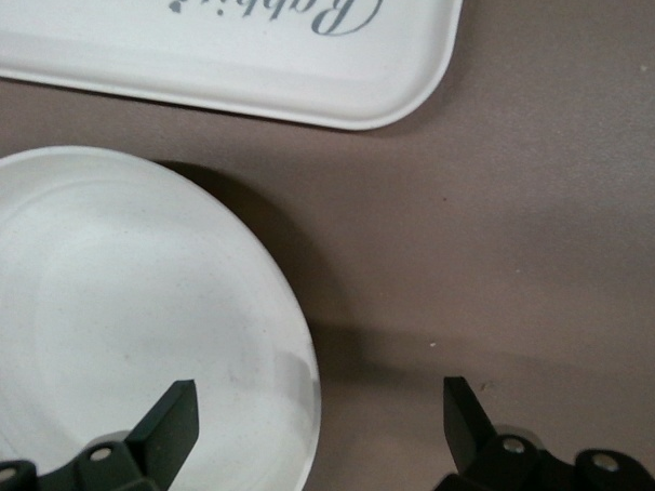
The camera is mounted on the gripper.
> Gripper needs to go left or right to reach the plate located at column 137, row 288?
left
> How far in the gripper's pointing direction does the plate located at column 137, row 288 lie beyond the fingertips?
3.7 centimetres
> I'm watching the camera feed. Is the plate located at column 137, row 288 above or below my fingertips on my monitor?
above
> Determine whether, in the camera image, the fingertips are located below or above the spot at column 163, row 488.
above
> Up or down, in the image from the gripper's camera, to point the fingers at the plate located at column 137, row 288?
up
